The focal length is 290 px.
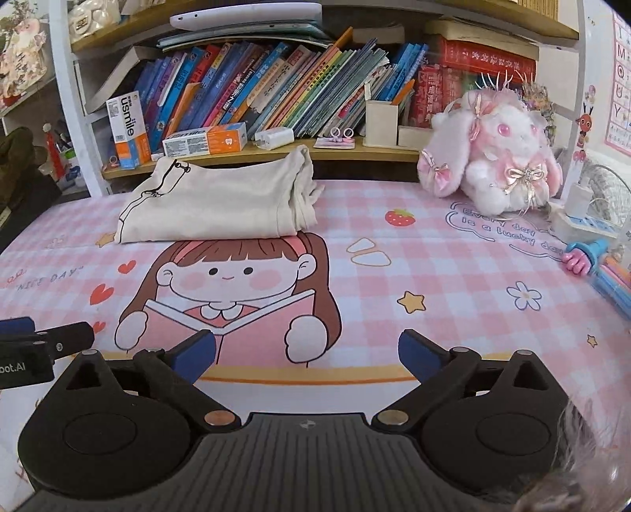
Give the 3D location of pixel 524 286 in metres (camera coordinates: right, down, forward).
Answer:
(0.226, 0.026, 0.239)

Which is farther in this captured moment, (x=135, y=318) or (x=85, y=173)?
(x=85, y=173)

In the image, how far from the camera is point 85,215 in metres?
0.424

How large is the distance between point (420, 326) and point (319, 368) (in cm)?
8.8

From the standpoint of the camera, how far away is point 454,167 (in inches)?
13.08

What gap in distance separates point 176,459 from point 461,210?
405mm

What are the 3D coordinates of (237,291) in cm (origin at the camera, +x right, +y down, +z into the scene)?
(-6.1, 2.8, 26.1)

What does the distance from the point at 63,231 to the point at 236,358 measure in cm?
43.8

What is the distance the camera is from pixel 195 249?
316mm

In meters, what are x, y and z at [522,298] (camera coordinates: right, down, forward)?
(0.213, 0.037, 0.228)

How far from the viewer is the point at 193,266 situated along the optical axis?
293 millimetres

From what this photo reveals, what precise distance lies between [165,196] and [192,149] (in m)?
0.147

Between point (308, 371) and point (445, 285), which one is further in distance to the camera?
point (445, 285)

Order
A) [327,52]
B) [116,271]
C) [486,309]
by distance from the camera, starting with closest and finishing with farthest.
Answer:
[486,309], [116,271], [327,52]

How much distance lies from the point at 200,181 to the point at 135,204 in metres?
0.102

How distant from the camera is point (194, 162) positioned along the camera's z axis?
458mm

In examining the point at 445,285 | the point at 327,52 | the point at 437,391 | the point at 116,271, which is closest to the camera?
the point at 437,391

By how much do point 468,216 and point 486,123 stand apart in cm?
12.9

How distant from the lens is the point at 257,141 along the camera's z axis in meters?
0.455

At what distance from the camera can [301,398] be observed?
0.179 metres

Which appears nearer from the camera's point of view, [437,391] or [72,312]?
[437,391]

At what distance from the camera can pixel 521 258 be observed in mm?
272

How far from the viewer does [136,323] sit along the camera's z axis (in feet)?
0.768
